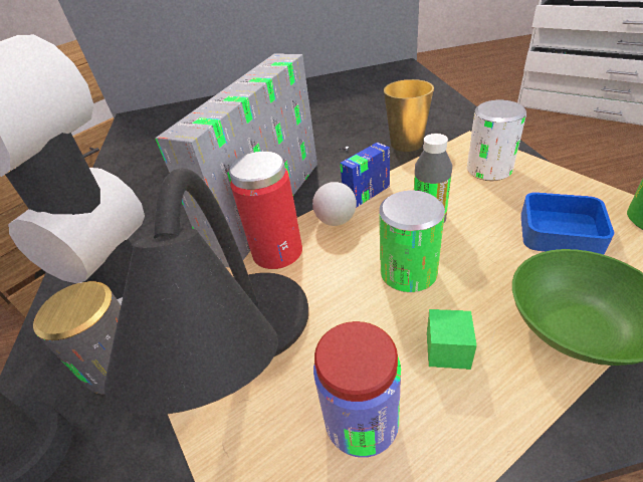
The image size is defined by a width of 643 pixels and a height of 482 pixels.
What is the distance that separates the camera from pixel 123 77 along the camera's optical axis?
104.1 centimetres

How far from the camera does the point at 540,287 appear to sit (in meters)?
0.47

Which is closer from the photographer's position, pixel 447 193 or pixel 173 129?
pixel 173 129

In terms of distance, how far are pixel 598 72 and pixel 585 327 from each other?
1.90m

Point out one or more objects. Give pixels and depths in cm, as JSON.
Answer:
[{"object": "can", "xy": [80, 329], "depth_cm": 38.1}, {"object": "box", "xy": [240, 131], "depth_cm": 52.4}, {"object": "block", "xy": [450, 338], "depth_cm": 40.3}, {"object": "bottle", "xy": [434, 170], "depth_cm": 53.7}]

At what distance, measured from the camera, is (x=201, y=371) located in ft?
0.79

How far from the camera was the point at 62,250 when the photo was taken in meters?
0.42

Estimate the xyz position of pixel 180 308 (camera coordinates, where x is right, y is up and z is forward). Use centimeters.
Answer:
(-8.5, -4.1, 24.3)

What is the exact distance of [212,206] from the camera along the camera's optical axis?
1.168 ft

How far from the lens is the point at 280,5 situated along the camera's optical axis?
3.321 ft

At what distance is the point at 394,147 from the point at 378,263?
0.32 meters

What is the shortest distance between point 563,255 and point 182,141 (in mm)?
457

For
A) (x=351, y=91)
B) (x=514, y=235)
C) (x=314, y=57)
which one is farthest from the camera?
(x=314, y=57)

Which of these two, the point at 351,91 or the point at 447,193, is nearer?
the point at 447,193

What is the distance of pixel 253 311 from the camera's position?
284 millimetres

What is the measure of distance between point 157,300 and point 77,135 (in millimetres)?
1264

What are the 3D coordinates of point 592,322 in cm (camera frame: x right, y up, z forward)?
(29.8, -9.0, 44.4)

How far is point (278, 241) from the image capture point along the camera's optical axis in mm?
529
